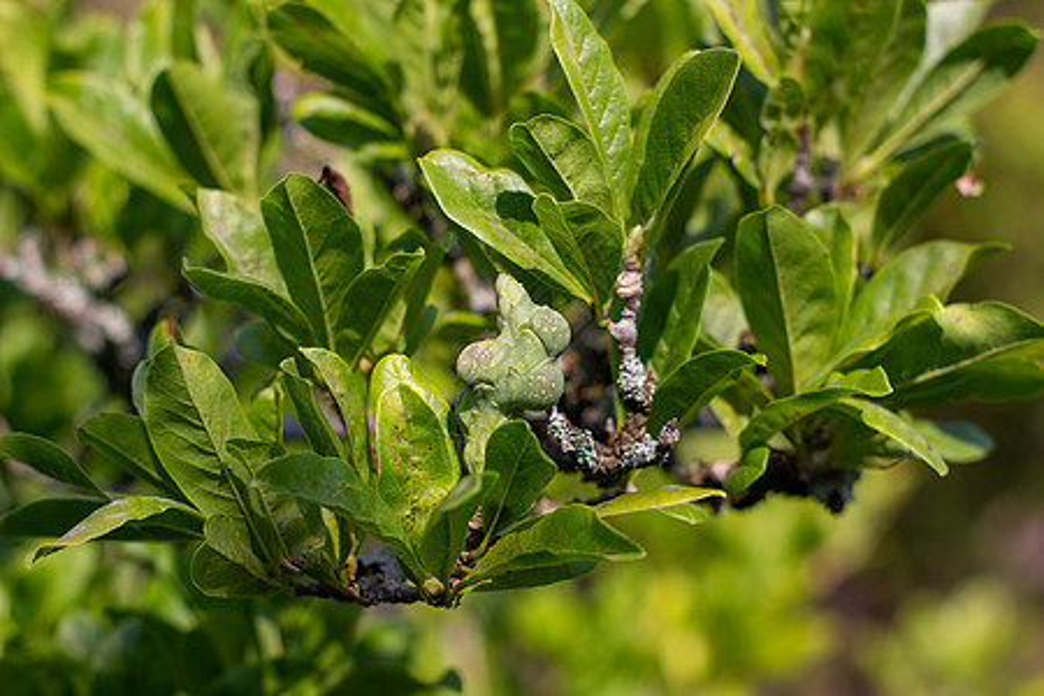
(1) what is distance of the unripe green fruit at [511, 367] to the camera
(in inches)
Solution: ~14.6 in
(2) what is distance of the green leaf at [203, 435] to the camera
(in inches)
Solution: ~15.1 in
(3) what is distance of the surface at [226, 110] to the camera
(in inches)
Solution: ~20.7 in
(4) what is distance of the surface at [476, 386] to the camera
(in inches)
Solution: ~14.8 in
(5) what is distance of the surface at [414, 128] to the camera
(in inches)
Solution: ~20.6 in
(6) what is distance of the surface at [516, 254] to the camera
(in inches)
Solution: ~15.0 in
